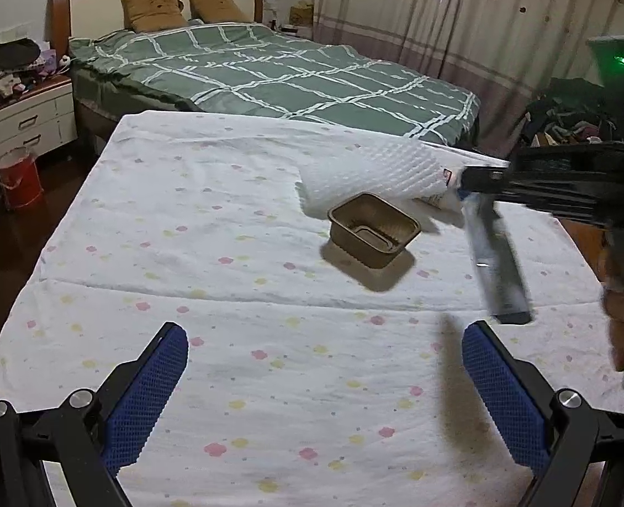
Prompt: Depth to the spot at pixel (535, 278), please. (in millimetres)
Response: From the lens, the spot at pixel (535, 278) is about 311 mm away.

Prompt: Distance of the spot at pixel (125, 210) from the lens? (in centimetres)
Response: In this image, the depth of the spot at pixel (125, 210) is roughly 28 cm.

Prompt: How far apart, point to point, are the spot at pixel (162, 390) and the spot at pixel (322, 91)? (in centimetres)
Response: Straight-line distance, the spot at pixel (162, 390) to the spot at pixel (322, 91): 133 cm.

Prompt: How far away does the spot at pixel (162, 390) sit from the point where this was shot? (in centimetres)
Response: The spot at pixel (162, 390) has a depth from the camera of 9 cm.

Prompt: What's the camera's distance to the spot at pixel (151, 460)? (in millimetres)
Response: The depth of the spot at pixel (151, 460) is 141 mm.

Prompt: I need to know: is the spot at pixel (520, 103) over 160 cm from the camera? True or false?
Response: true

